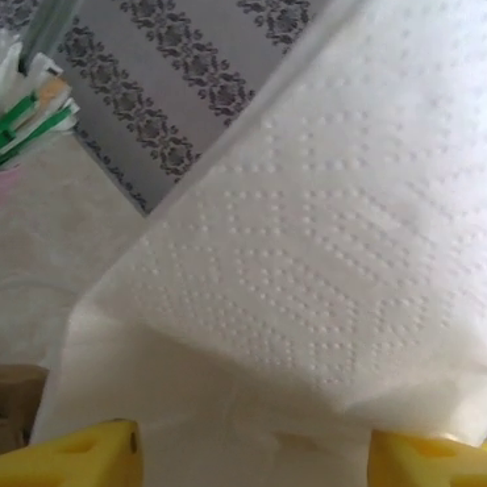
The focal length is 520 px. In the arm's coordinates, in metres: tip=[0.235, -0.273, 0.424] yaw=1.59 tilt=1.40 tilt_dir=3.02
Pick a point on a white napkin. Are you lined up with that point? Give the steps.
White napkin: pixel (366, 241)
Where the gripper would land if lowered vertically: (256, 447)
Offset right in the image ≈ -0.015 m, ignoring height (the point only appears right of the landing spot because of the viewpoint)
Offset up in the image ≈ 0.006 m
Image right, in the arm's axes = (cos(yaw), sin(yaw)) = (cos(1.59), sin(1.59)) = (-0.019, 1.000)
Image up, in the arm's axes = (-sin(yaw), cos(yaw)) = (-1.000, -0.019)
Move = offset right * image right + offset up * image up = -0.015 * (-0.019, 1.000) + 0.006 * (-1.000, -0.019) = (-0.006, -0.015) m
Goal = tip + move = (0.235, -0.273) + (-0.006, -0.015) = (0.229, -0.288) m
Distance to move = sqrt((-0.006)^2 + (-0.015)^2) = 0.016 m
Lined up (within 0.02 m)? 0.016 < 0.02, so yes
